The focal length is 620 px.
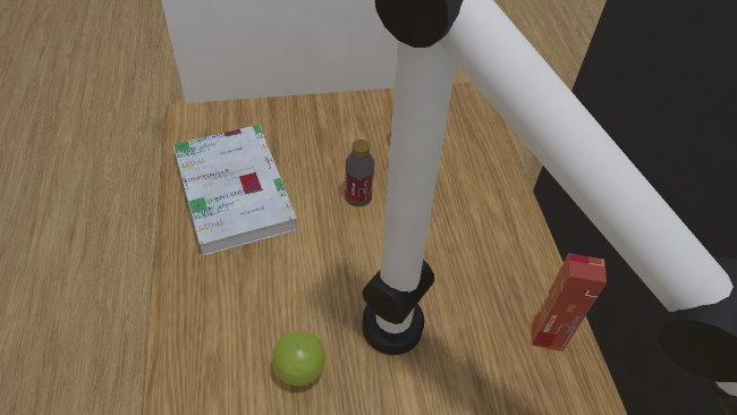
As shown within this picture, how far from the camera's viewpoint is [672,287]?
20.28 inches

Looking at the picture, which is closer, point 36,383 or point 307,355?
point 307,355

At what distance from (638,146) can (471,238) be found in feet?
1.27

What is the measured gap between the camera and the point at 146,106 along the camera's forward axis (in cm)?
227.0

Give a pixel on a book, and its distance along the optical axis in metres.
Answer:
(234, 189), 1.085 metres

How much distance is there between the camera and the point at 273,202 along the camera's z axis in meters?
1.07

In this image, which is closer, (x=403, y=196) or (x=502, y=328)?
(x=403, y=196)

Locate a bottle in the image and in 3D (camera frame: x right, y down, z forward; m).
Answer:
(359, 175), at (-0.015, -0.055, 1.050)

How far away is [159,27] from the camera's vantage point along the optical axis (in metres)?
2.58

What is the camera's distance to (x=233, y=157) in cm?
113.4

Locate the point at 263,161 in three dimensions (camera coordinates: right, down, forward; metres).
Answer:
(-0.193, -0.084, 1.131)

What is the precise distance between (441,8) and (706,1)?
0.70 metres

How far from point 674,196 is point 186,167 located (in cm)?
86.2

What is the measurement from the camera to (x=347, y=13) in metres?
1.50

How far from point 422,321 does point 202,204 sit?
0.43m

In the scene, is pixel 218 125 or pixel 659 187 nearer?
pixel 659 187

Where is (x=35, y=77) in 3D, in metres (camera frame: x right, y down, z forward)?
(-1.286, -0.502, 2.344)

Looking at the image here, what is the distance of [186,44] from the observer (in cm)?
149.0

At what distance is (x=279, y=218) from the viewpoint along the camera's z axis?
3.444 feet

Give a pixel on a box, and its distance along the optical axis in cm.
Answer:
(568, 301), 85.2 cm
